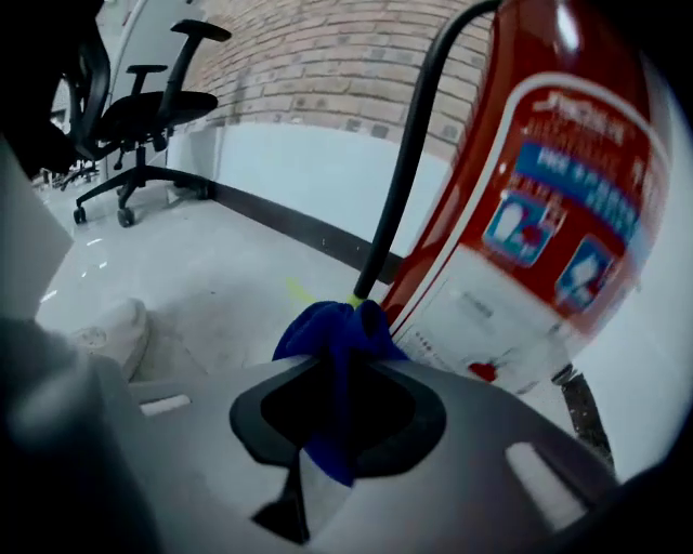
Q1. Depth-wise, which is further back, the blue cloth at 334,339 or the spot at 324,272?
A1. spot at 324,272

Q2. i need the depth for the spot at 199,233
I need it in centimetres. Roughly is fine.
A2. 38

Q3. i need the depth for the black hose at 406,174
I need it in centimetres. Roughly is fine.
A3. 9

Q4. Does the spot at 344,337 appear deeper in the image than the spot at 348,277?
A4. No.

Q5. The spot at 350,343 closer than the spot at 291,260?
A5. Yes.

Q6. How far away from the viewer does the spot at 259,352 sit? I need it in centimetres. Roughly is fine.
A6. 20

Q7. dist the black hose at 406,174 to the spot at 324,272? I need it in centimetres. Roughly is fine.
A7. 33

